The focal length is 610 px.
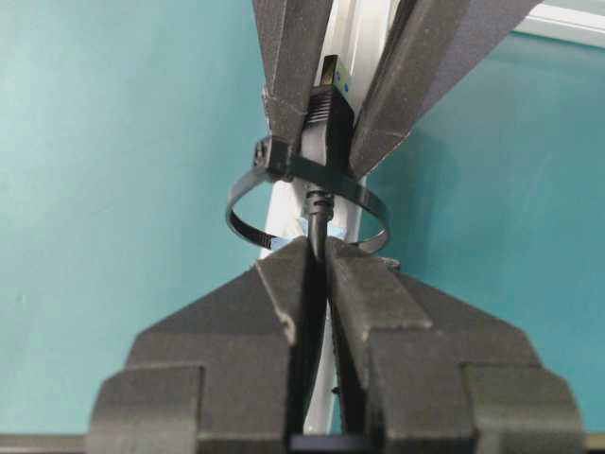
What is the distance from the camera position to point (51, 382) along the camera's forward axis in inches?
7.89

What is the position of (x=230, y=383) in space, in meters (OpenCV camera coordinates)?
(-0.008, 0.017, 0.070)

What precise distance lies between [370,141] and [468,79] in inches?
4.60

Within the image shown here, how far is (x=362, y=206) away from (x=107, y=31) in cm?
14.5

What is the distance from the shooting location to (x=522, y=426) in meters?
0.065

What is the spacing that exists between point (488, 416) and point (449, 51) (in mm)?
74

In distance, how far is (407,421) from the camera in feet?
0.216

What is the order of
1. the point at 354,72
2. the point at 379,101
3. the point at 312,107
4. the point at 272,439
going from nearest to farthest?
the point at 272,439, the point at 379,101, the point at 312,107, the point at 354,72

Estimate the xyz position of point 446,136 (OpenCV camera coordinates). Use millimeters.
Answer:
(57, -38, 238)

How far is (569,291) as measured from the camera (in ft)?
0.722

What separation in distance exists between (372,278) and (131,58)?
173 mm

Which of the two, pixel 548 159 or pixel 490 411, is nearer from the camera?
pixel 490 411

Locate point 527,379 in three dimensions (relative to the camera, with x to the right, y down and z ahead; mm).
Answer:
(27, 17, 71)

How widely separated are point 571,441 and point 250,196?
6.75 inches

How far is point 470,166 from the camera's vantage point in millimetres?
234

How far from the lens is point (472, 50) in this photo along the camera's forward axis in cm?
11.5

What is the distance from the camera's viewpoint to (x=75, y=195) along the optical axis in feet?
0.725

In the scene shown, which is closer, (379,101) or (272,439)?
(272,439)

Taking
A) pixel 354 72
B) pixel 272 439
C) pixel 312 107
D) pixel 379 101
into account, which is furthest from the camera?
pixel 354 72

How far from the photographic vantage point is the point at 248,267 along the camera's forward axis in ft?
0.710

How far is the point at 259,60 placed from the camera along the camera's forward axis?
0.244m

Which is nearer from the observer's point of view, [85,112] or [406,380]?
[406,380]
